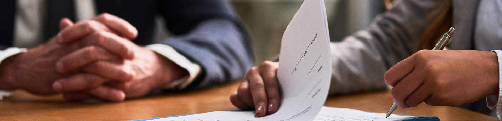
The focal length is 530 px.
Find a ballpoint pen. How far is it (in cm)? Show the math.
Pixel: (436, 47)
Edges: (385, 117), (452, 27)
Span in the image = sqrt((452 - 385)^2 + (117 - 27)^2) = 112 px
True span: about 13.0 cm
Distance from the camera = focal length * true span / span in the image = 530 * 13.0 / 112 = 61.5 cm
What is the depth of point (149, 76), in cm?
88.7
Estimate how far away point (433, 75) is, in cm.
56.7
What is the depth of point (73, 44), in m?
0.860
